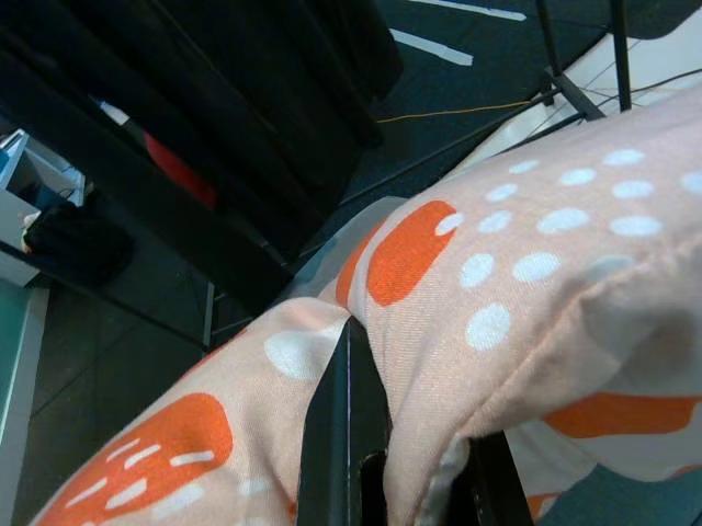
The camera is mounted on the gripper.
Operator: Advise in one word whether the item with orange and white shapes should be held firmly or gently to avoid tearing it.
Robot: Gently
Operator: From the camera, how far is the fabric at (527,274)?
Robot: Looks like 6.1 cm.
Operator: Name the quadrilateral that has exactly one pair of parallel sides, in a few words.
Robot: A trapezoid, or trapezium
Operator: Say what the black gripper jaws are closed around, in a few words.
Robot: The patterned cloth
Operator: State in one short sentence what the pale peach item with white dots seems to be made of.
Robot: It seems to be made of soft woven fabric.
